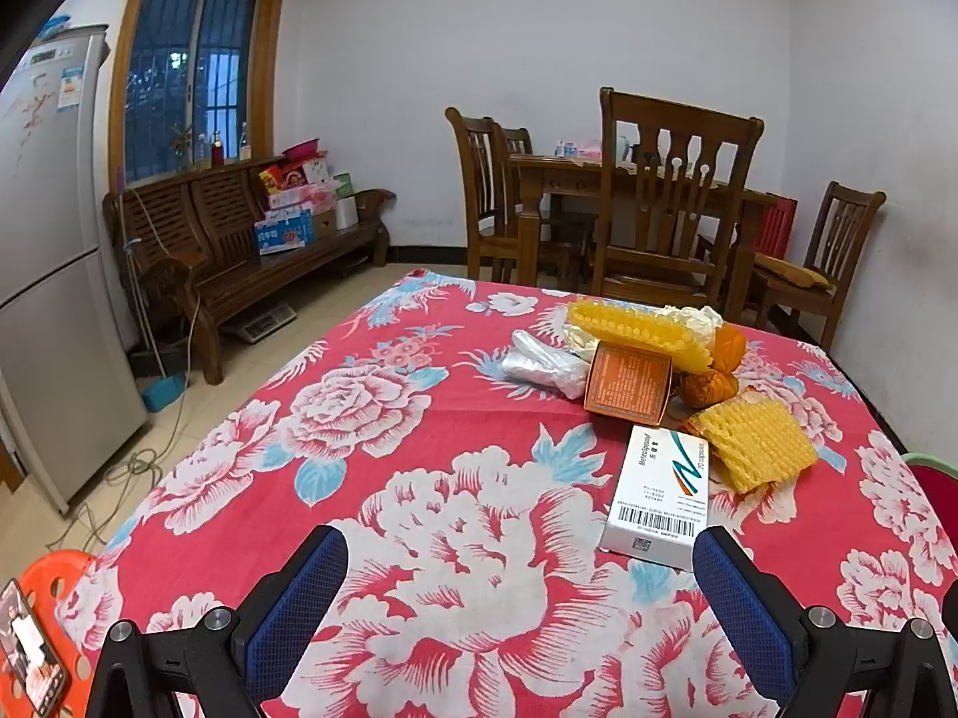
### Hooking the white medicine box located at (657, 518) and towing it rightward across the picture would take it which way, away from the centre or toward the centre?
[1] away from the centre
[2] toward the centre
[1]

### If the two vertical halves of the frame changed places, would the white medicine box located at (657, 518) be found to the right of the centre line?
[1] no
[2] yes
[1]

